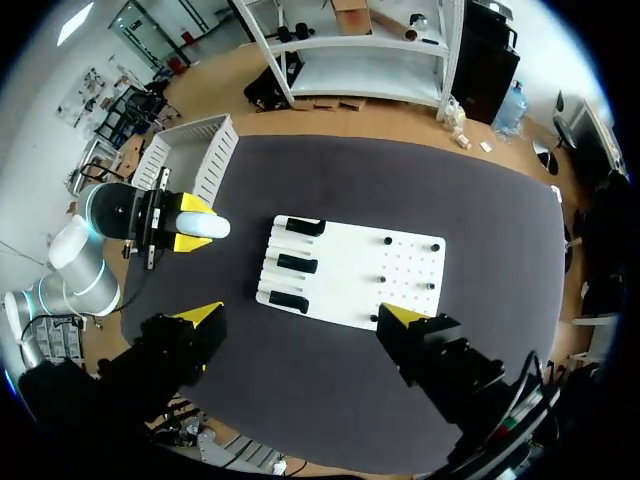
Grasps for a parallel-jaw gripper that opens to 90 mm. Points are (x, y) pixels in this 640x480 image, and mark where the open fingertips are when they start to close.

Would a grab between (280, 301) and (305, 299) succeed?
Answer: No

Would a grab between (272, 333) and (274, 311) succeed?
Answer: No

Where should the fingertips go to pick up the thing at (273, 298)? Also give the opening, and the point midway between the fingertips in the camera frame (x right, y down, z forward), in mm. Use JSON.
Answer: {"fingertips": [[290, 313], [295, 288]], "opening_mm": 42, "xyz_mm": [-24, 107, 323]}

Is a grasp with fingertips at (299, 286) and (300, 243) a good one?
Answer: Yes

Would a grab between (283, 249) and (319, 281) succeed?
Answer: Yes

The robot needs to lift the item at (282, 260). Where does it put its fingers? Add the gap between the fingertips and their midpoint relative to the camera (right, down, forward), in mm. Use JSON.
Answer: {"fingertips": [[297, 277], [303, 252]], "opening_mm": 42, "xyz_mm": [-12, 51, 336]}

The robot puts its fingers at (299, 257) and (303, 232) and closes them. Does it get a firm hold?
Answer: No

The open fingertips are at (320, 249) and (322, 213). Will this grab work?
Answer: Yes

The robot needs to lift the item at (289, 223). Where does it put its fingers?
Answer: [[306, 241], [310, 217]]

